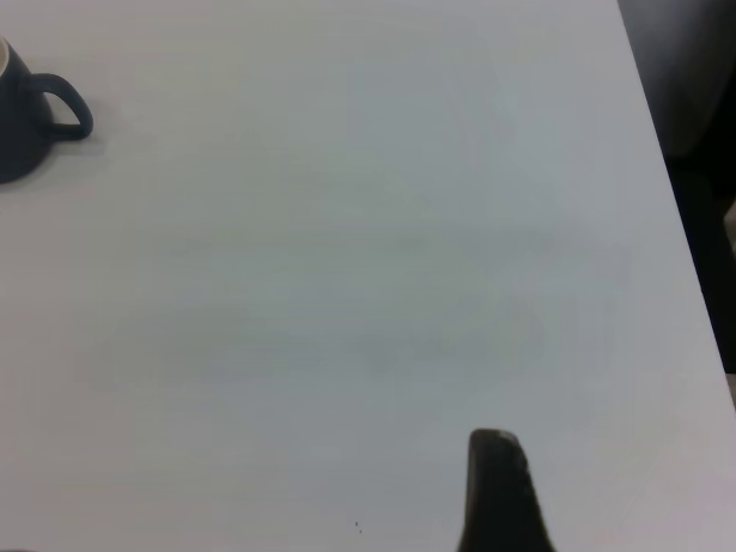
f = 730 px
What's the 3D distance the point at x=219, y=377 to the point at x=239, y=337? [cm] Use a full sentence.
The distance separating the point at x=219, y=377 and the point at x=239, y=337 is roughly 3.2 cm.
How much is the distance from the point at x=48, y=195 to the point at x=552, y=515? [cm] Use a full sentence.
A string stretched from the point at x=48, y=195 to the point at x=552, y=515 would measure 42.8 cm.
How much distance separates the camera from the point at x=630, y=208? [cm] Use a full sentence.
The distance from the camera to the point at x=630, y=208 is 56.6 cm.
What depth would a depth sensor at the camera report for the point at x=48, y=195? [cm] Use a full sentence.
The depth of the point at x=48, y=195 is 55.8 cm.
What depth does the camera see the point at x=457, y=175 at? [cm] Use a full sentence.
The estimated depth of the point at x=457, y=175 from the camera is 57.9 cm.
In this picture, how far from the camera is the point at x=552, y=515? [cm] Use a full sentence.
The distance between the camera and the point at x=552, y=515 comes out to 45.2 cm.
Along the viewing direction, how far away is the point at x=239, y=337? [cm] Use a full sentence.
The depth of the point at x=239, y=337 is 50.5 cm.
